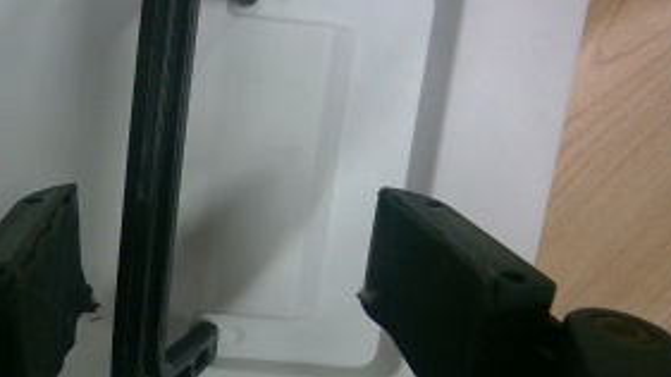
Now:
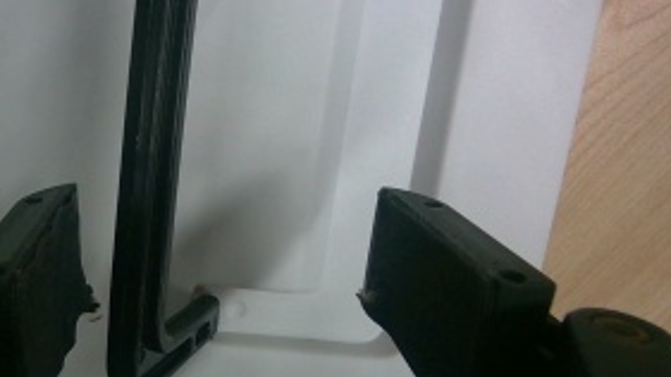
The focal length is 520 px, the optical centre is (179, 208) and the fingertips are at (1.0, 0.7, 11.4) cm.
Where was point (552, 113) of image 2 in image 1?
[535, 147]
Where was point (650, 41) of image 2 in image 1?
[631, 76]
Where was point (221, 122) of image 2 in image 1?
[222, 133]
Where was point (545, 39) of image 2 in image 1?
[527, 77]
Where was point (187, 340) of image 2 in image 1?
[186, 367]
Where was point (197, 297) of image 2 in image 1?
[195, 324]
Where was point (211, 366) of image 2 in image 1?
out of view
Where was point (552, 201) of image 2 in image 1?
[538, 228]
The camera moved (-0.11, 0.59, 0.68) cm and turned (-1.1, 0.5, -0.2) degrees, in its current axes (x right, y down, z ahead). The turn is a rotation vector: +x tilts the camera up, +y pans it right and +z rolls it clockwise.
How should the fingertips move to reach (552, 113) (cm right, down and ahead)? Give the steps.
Same point in image 1: (535, 147)
Lens distortion: small
With the camera's turn undone = (535, 147) rotated by (1.1, -0.5, 0.2) degrees = (529, 138)
Disparity in y = 138 - 113 = 25 px
Pixels from centre = 138 - 208 = -70 px
Depth = (focal length × move down - pixels from centre × move ahead) / disparity = (520 × 0.59 - (-70) × 0.68) / 25 = (306.8 - (-47.6)) / 25 = 354.4 / 25 = 14.2 cm
Right of the camera = (x - centre x) × depth / focal length = (552 - 179) × 14.2 / 520 = 10.2 cm
Down from the camera = (y - centre y) × depth / focal length = (113 - 208) × 14.2 / 520 = -2.6 cm
From the fingertips = (right, down, depth) - fingertips = (10.2, -2.6, 14.2) - (1.0, 0.7, 11.4) = (9.2, -3.3, 2.8) cm
Between the fingers? no
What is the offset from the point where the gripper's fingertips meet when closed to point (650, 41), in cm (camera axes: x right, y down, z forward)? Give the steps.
Same point in image 1: (631, 76)
Lens distortion: small
With the camera's turn undone = (631, 76) rotated by (1.1, -0.5, 0.2) degrees = (626, 68)
Disparity in y = 68 - 41 = 27 px
Pixels from centre = 68 - 208 = -140 px
Depth = (focal length × move down - pixels from centre × move ahead) / disparity = (520 × 0.59 - (-140) × 0.68) / 27 = (306.8 - (-95.2)) / 27 = 402 / 27 = 14.9 cm
Right of the camera = (x - centre x) × depth / focal length = (650 - 179) × 14.9 / 520 = 13.5 cm
Down from the camera = (y - centre y) × depth / focal length = (41 - 208) × 14.9 / 520 = -4.8 cm
From the fingertips = (right, down, depth) - fingertips = (13.5, -4.8, 14.9) - (1.0, 0.7, 11.4) = (12.5, -5.5, 3.5) cm
Between the fingers? no
